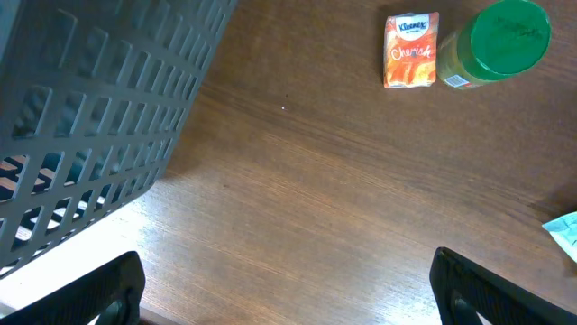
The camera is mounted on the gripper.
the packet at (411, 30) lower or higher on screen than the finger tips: higher
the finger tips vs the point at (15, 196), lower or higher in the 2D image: lower
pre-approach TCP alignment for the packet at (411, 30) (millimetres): right: 133 and up: 63
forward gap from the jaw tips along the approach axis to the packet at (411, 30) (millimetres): 276
